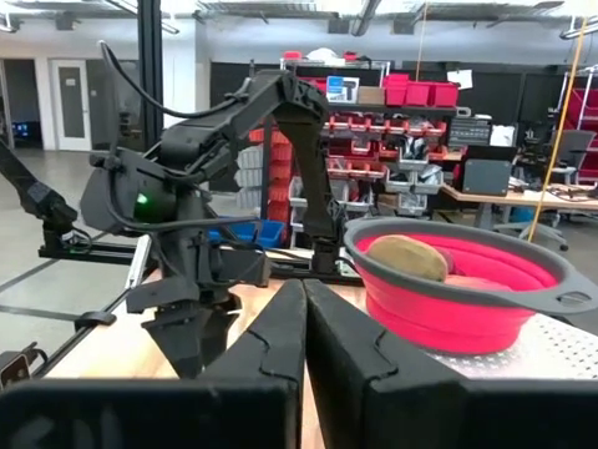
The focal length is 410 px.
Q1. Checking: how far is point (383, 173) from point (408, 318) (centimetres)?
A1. about 221.5 centimetres

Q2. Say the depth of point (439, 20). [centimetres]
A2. about 510.1 centimetres

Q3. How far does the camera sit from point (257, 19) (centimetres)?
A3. about 515.1 centimetres

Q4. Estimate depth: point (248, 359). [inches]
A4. about 2.5 inches

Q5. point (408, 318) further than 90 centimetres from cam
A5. no

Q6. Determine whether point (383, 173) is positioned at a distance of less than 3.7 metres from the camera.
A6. yes

